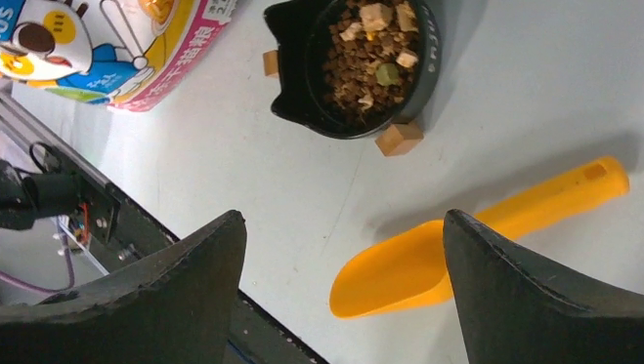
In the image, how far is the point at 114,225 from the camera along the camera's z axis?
0.596 metres

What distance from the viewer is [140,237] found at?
56.9cm

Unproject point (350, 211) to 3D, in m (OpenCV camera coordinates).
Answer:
(0.026, 0.026, 0.383)

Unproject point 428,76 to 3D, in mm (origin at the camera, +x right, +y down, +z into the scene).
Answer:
(75, -74, 290)

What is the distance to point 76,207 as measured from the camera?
0.620 meters

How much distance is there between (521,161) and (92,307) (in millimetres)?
292

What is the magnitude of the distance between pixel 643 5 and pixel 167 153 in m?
0.483

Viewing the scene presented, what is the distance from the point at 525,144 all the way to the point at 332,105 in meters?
0.152

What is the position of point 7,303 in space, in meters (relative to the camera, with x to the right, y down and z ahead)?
(-0.582, 0.224, 0.813)

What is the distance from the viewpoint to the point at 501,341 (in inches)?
3.66

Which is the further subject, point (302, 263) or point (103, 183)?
point (103, 183)

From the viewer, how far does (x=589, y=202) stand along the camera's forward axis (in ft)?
0.843

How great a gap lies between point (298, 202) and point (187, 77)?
0.207 m

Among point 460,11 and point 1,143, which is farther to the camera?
point 1,143

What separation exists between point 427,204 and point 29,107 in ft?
2.296

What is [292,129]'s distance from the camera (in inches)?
16.16

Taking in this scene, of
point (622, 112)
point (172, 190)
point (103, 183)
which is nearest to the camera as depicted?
point (622, 112)

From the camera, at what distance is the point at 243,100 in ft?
1.458

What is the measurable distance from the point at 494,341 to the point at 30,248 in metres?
0.849

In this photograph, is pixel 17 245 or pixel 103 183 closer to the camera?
pixel 103 183

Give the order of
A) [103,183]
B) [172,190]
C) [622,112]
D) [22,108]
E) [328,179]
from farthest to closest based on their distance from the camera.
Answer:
1. [22,108]
2. [103,183]
3. [172,190]
4. [328,179]
5. [622,112]

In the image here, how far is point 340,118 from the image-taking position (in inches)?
13.60

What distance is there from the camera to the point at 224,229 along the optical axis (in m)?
0.126
